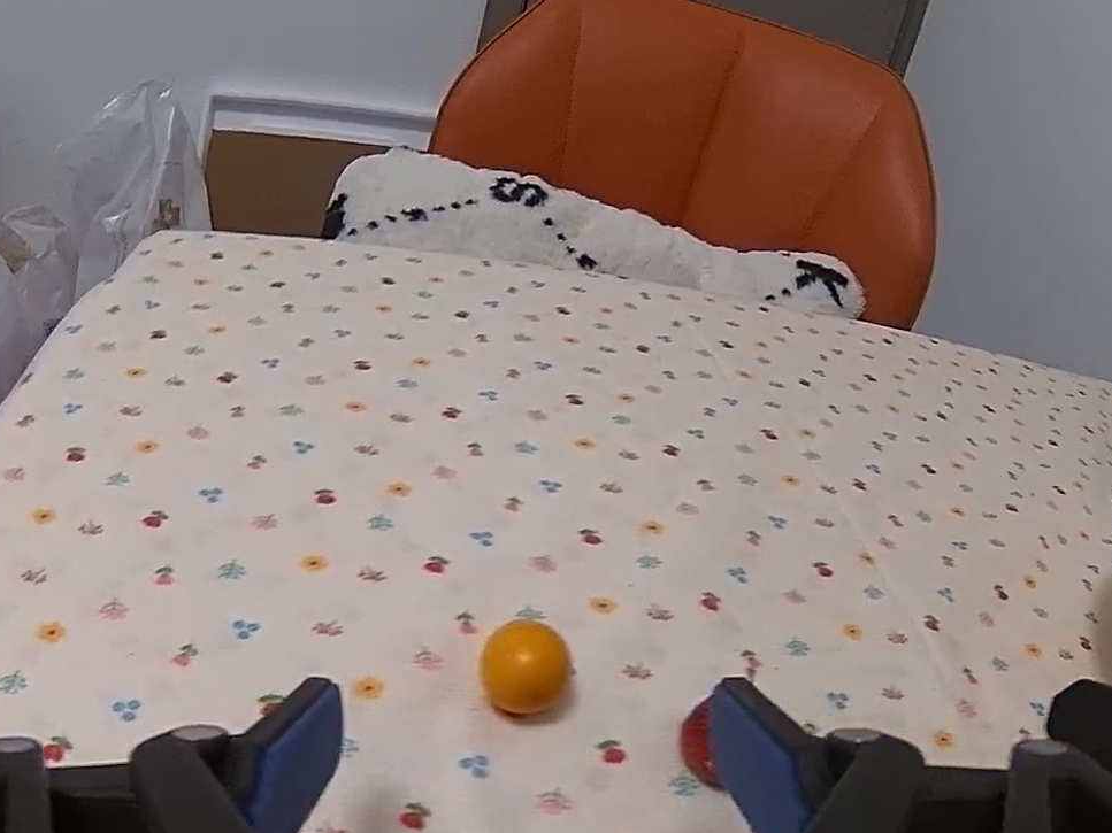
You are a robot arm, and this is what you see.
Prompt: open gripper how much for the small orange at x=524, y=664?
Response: approximately 0.9 inches

